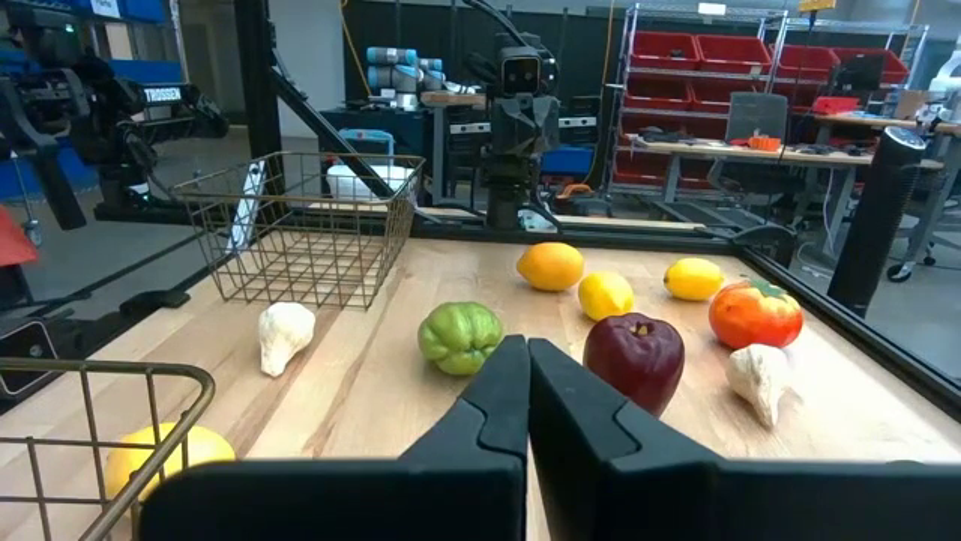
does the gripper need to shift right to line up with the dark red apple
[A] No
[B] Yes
[B]
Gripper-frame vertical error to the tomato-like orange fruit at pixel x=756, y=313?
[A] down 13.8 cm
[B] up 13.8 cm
[A]
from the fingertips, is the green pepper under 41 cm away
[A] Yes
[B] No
[A]
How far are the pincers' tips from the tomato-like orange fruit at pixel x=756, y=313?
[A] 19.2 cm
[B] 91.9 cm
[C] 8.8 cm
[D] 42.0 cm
[D]
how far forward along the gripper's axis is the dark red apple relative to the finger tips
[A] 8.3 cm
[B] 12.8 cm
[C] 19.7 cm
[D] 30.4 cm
[C]
